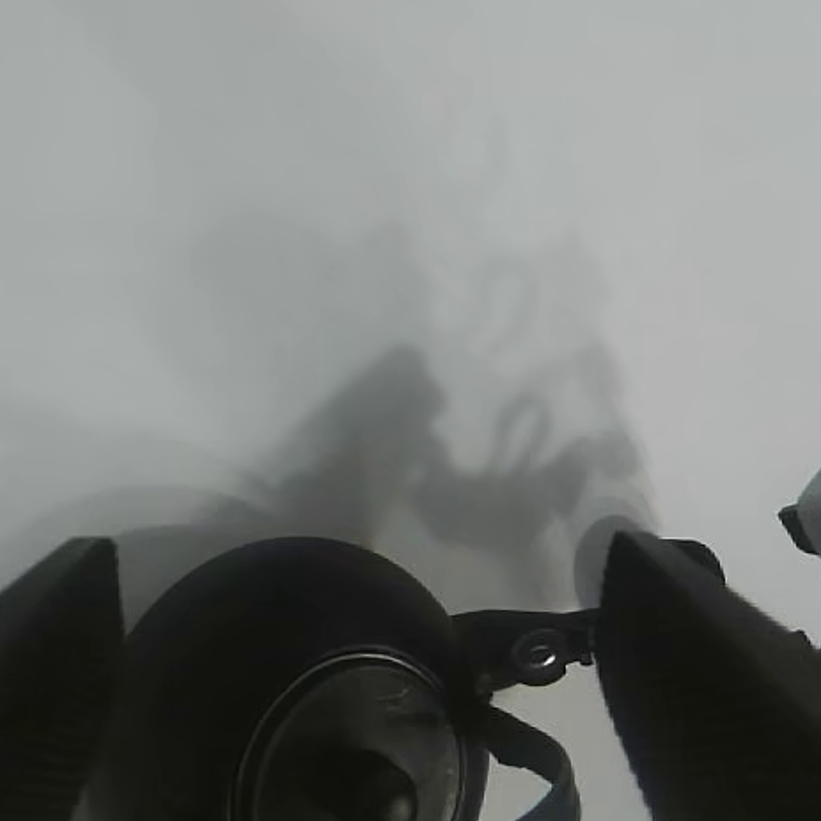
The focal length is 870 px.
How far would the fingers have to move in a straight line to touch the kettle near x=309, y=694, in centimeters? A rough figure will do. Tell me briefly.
Something like 15 cm.
